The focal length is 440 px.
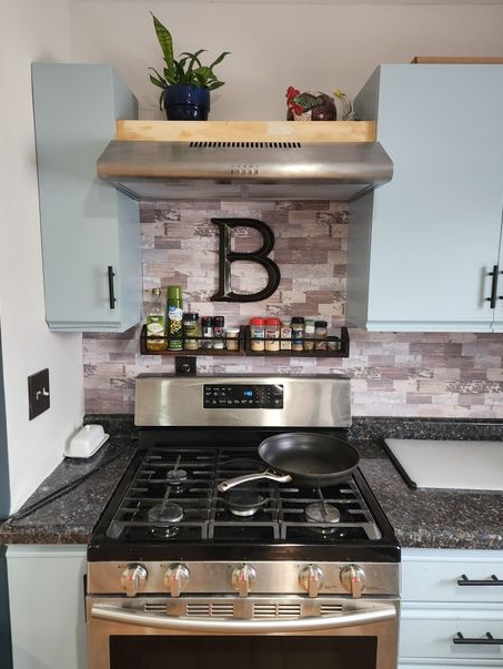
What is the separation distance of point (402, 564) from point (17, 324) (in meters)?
1.25

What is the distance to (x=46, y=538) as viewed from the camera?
116 cm

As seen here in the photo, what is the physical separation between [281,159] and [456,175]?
0.58 metres

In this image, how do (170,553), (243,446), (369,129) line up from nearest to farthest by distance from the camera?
1. (170,553)
2. (369,129)
3. (243,446)

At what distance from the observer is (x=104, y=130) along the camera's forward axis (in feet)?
4.30

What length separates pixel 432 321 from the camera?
143 centimetres

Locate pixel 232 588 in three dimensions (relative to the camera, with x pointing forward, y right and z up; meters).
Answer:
(1.11, -0.05, -0.64)

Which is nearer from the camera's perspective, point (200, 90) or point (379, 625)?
point (379, 625)

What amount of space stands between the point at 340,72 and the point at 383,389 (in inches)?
48.2

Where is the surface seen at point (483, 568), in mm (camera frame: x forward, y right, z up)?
(1199, 627, -632)

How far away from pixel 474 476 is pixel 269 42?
66.6 inches

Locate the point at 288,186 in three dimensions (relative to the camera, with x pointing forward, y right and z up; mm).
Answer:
(1351, 113, 457)

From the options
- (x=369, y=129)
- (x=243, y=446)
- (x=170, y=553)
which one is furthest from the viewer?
(x=243, y=446)

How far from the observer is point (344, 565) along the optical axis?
110 centimetres

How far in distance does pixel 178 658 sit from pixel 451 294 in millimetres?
1292

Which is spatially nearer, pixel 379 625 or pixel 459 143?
pixel 379 625

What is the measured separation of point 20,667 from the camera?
1.23 m

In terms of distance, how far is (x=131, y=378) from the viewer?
176 cm

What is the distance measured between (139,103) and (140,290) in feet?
2.28

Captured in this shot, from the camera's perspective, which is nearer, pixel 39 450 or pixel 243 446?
pixel 39 450

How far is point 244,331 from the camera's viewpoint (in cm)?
169

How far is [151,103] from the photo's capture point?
5.31 ft

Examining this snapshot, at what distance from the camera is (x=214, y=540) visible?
112 cm
